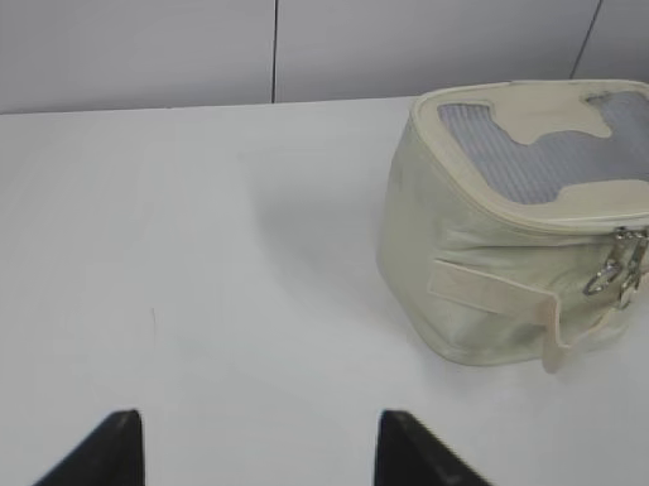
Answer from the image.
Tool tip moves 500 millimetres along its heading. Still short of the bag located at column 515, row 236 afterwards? no
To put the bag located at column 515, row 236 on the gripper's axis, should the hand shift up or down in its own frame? down
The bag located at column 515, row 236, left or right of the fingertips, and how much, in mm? right by 148
